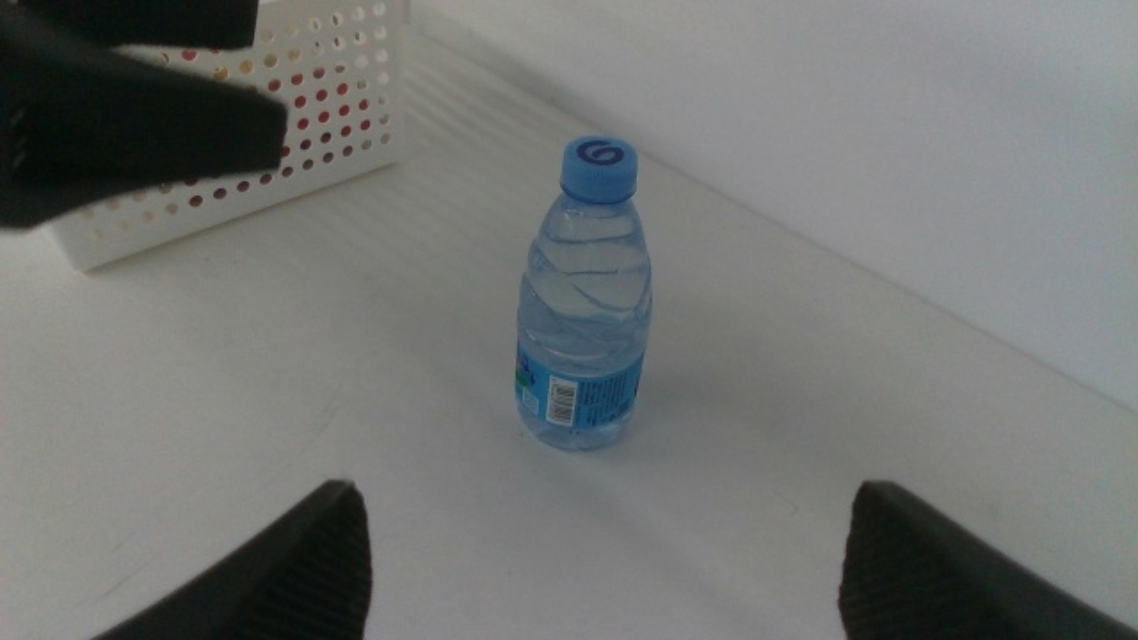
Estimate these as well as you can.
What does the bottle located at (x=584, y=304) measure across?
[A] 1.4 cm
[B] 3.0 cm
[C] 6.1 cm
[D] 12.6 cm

[C]

